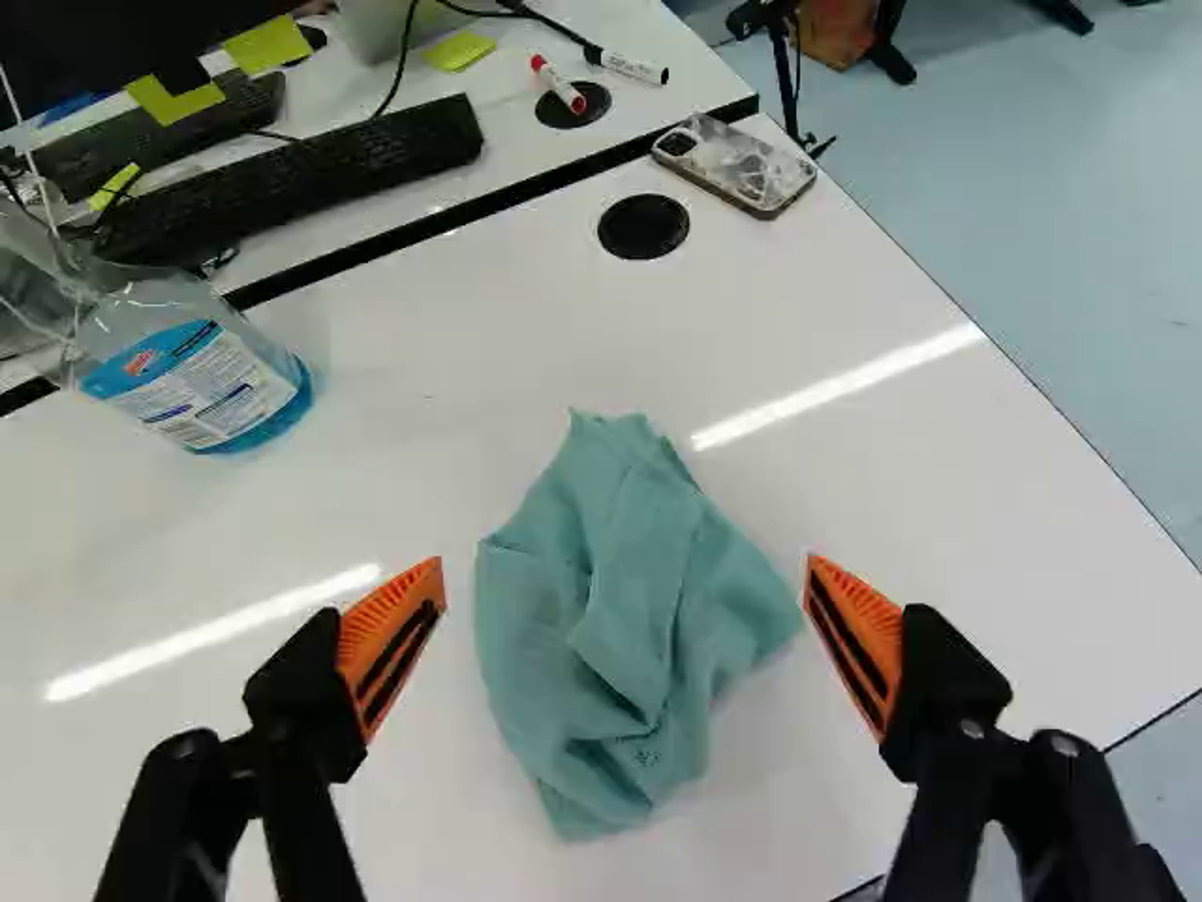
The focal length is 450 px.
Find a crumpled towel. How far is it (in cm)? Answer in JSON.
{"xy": [620, 628], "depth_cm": 23.8}
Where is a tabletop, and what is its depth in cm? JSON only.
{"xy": [451, 750], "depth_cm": 26.4}
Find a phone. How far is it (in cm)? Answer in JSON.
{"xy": [737, 168], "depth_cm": 44.5}
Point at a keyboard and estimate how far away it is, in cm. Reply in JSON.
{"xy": [301, 179], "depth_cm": 47.2}
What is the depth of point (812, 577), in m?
0.16
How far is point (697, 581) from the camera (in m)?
0.26
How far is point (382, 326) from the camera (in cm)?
42.2
